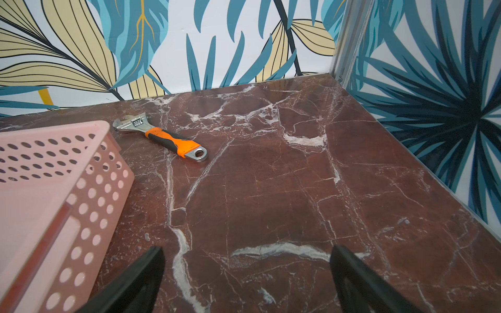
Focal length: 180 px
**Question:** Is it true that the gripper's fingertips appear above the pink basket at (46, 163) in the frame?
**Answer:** No.

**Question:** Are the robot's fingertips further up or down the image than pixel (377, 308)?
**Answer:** Up.

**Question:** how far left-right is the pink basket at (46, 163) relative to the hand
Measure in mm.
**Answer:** Left 247 millimetres.

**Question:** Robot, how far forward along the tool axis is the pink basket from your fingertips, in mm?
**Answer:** About 123 millimetres.

